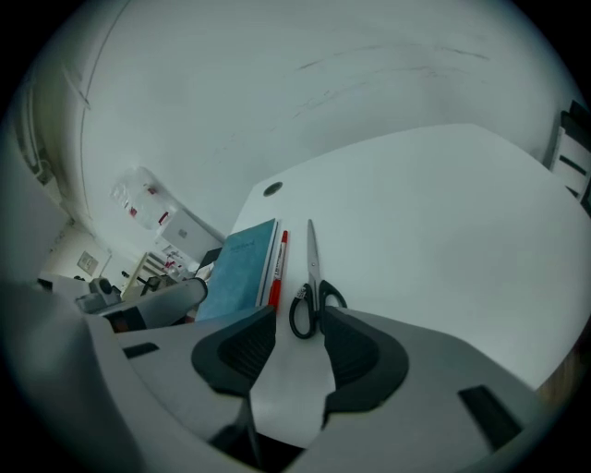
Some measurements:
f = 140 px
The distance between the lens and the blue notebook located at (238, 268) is 0.234m.
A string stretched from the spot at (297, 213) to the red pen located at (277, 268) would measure 0.124m.
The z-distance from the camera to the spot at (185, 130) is 0.502m.
